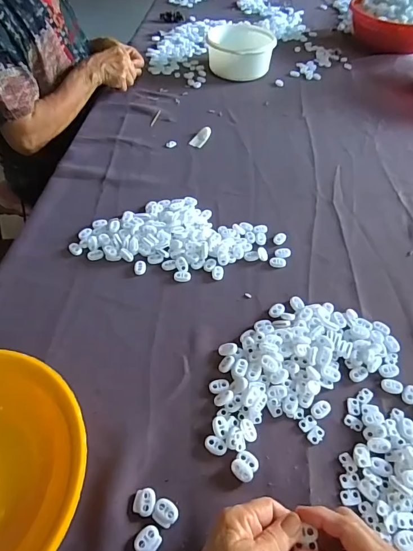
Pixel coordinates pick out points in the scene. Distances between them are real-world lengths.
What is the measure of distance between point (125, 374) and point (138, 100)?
26.44 inches

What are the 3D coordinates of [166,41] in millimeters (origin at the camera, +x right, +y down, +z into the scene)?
(-114, -661, 1101)

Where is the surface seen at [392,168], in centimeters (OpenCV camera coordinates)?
(35.2, -20.2, 73.7)

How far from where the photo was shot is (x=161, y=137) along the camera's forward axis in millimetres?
775

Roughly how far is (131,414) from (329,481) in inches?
8.15

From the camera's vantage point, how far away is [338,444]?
39.7 cm

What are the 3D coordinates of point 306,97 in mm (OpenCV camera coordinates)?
(235, -416, 911)

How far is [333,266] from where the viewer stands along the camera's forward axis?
56.5 centimetres

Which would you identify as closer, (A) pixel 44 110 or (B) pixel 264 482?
(B) pixel 264 482

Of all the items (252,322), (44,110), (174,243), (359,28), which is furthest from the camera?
(359,28)

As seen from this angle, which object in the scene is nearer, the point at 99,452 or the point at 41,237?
the point at 99,452

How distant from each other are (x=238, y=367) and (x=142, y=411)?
0.12 m

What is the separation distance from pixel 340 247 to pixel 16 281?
46.7 centimetres

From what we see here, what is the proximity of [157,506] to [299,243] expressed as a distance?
39.5cm

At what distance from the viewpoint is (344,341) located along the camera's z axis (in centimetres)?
46.7

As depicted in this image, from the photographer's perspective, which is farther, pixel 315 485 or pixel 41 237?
pixel 41 237

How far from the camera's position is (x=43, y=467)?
0.35 meters

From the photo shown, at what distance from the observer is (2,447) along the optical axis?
377mm

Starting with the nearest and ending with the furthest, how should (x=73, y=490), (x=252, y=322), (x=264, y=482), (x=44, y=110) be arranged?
(x=73, y=490), (x=264, y=482), (x=252, y=322), (x=44, y=110)

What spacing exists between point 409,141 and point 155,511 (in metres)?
0.81

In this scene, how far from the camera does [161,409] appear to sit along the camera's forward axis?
415 mm

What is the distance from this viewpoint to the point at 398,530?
0.35m

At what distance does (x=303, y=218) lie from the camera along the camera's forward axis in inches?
24.72
